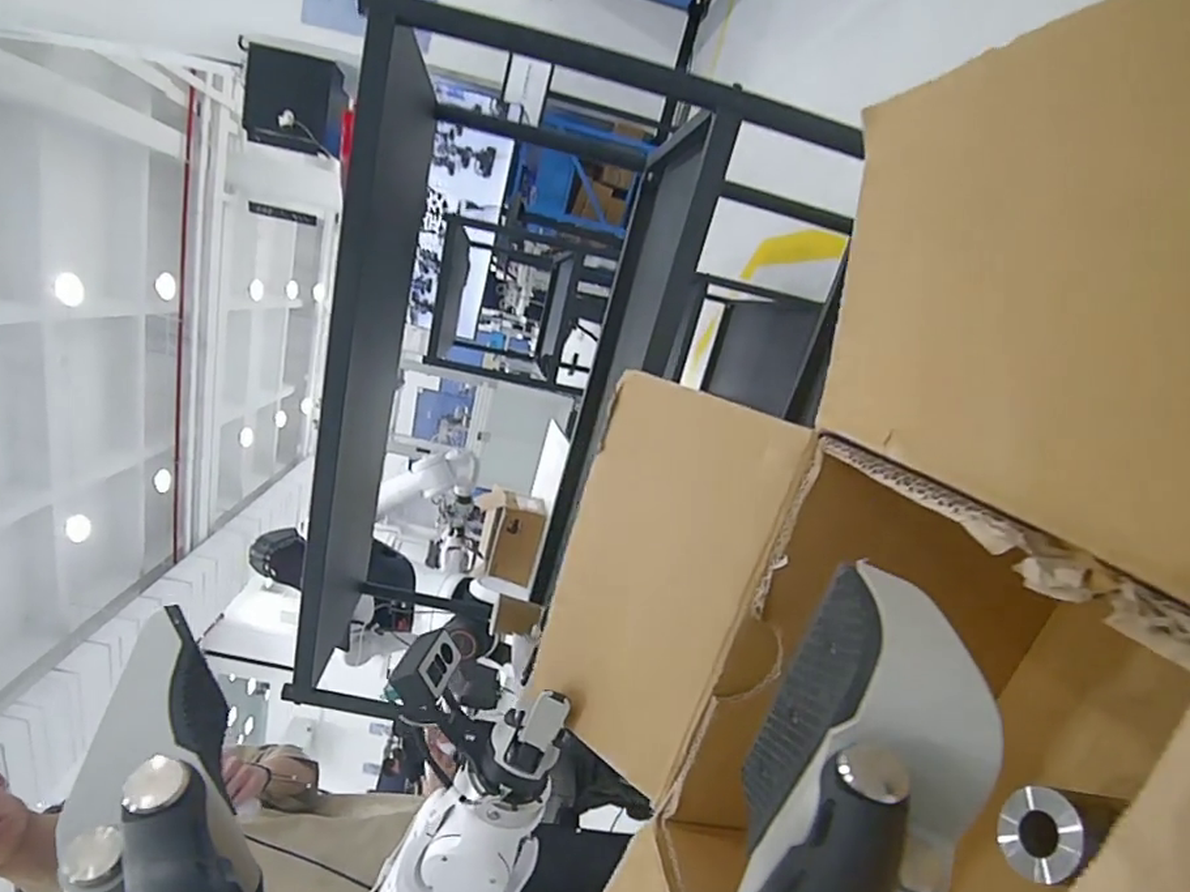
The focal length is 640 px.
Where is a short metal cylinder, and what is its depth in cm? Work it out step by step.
Position in the image: (1052, 832)
Opposite edges: (1049, 884), (1065, 790)
Apparent span = √((1065 − 1049)² + (884 − 790)²) = 95 px
Physical span ≈ 3.5 cm
Depth = focal length × physical span / apparent span = 640 × 3.5 / 95 = 23.6 cm
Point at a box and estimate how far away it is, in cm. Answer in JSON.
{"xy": [512, 530], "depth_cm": 173.7}
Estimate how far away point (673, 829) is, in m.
0.343
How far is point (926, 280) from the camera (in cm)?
19.1
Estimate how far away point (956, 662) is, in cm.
8.1
